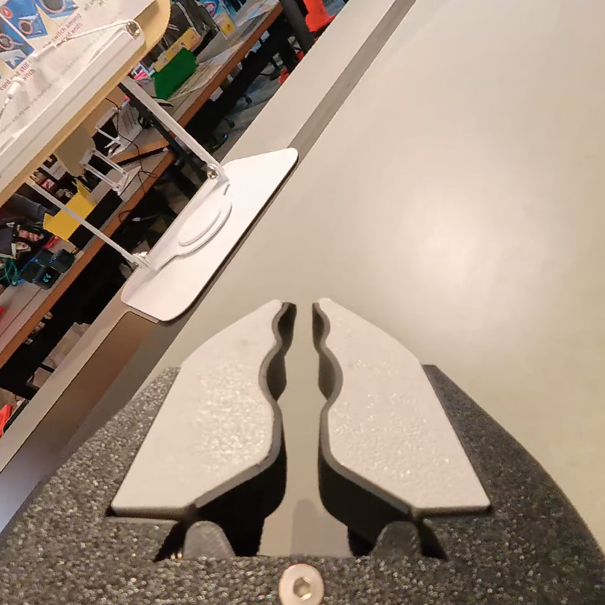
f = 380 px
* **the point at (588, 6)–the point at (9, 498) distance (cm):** 59.4
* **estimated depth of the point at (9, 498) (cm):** 31.8
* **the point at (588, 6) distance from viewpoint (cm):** 27.9
